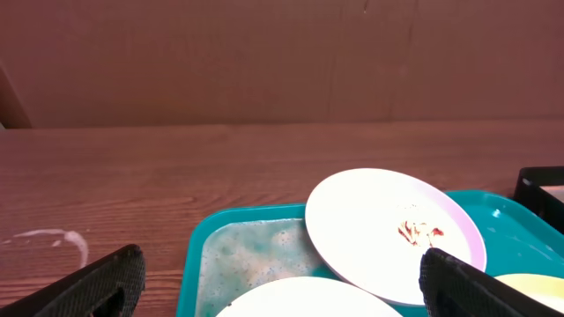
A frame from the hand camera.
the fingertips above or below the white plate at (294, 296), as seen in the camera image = above
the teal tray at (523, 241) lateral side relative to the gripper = right
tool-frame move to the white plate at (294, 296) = 9mm to the right / 111mm down / 74mm forward
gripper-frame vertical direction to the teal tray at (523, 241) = down
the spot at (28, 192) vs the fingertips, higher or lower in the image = higher
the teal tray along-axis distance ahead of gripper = 184mm
